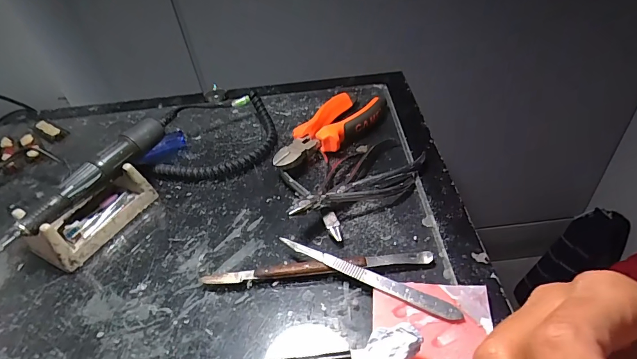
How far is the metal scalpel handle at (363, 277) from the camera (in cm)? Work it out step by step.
Opposite edges: (283, 242), (463, 317)
Physical span across the line of sight ≈ 14.1 cm
Apparent span = √((463 - 283)² + (317 - 242)²) = 195 px
Focal length ≈ 380 px
Distance from the camera = focal length · physical span / apparent span = 380 · 14.1 / 195 = 27.5 cm
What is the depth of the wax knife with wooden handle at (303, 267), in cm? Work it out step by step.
Opposite edges: (199, 280), (434, 256)
Physical span across the line of sight ≈ 17.9 cm
Apparent span = √((434 - 199)² + (280 - 256)²) = 236 px
Distance from the camera = focal length · physical span / apparent span = 380 · 17.9 / 236 = 28.8 cm
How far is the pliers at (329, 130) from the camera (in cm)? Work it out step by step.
Opposite edges: (287, 168), (377, 96)
Physical span across the line of sight ≈ 12.4 cm
Apparent span = √((377 - 287)² + (168 - 96)²) = 115 px
Distance from the camera = focal length · physical span / apparent span = 380 · 12.4 / 115 = 41.0 cm
